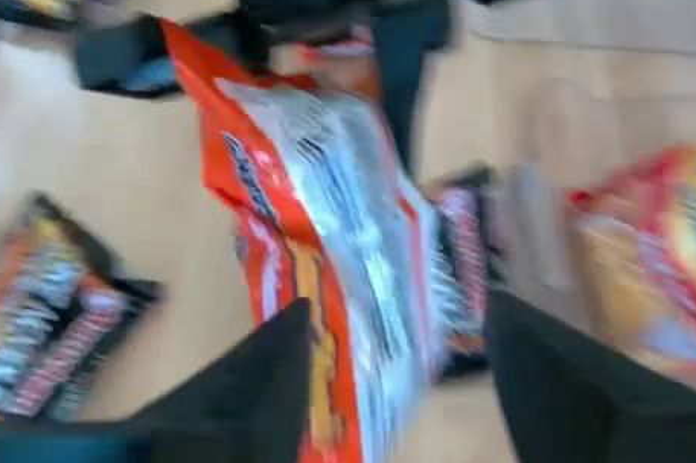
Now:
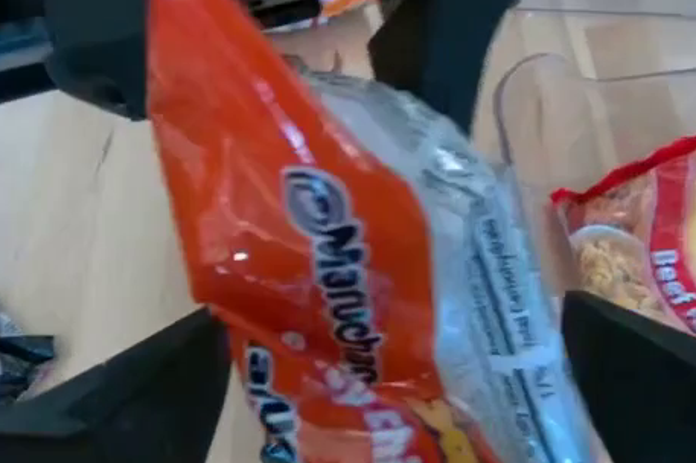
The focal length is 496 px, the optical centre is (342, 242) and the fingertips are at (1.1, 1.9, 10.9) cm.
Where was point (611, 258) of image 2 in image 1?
[612, 243]
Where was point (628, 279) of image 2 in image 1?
[624, 259]
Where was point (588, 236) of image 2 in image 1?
[595, 227]
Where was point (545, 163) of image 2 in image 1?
[563, 167]
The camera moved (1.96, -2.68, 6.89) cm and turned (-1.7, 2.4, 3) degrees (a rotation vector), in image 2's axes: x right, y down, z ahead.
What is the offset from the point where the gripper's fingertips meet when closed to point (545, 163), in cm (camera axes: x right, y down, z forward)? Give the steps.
Match in image 1: (563, 167)
Lens distortion: small, but there's too little parallax to triangulate reliably
Estimated depth ≈ 31.6 cm
Right of the camera = (x - centre x) * depth / focal length = (545 - 342) * 31.6 / 496 = 12.9 cm
Down from the camera = (y - centre y) * depth / focal length = (163 - 242) * 31.6 / 496 = -5.0 cm
Offset = (right, down, depth) - fingertips = (12.9, -5.0, 31.6) - (1.1, 1.9, 10.9) = (11.8, -6.9, 20.7) cm
Would the fingertips close on that exact spot? no
